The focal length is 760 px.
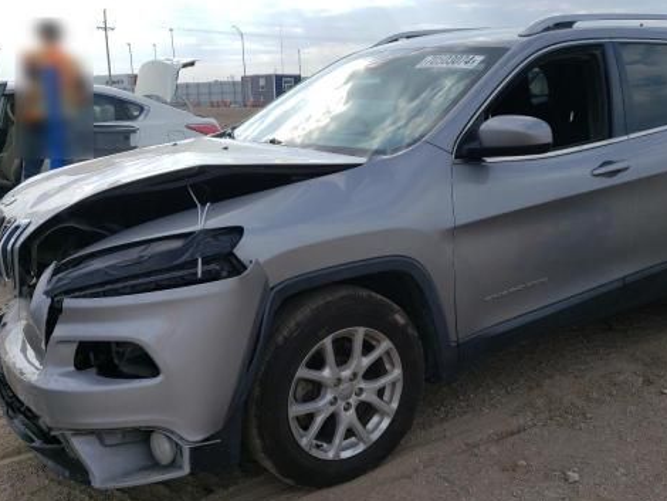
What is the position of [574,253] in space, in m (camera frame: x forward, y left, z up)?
(3.60, -1.15, -0.01)

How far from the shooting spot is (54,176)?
3.54 m

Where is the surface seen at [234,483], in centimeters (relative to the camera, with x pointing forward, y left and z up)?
(314, 41, -96)

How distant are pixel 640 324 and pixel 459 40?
223cm

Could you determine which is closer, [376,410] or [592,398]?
[376,410]

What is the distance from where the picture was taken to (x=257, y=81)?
232 ft

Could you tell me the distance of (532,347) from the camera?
4.45 metres

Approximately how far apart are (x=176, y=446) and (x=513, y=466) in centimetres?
142

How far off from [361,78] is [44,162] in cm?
325

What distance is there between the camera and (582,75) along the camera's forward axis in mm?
3890

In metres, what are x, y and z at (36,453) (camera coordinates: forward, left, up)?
(2.70, 1.05, -0.72)

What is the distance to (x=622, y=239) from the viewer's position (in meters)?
3.81

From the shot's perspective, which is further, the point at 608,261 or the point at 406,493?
the point at 608,261

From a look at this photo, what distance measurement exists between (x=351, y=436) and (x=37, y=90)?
4.35 meters

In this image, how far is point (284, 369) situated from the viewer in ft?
8.90

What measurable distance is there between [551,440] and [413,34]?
246cm

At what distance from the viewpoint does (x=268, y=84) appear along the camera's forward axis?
67.1m

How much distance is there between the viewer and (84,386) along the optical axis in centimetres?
250

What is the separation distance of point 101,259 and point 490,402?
2075 millimetres

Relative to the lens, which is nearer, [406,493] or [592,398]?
[406,493]

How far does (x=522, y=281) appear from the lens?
11.2ft
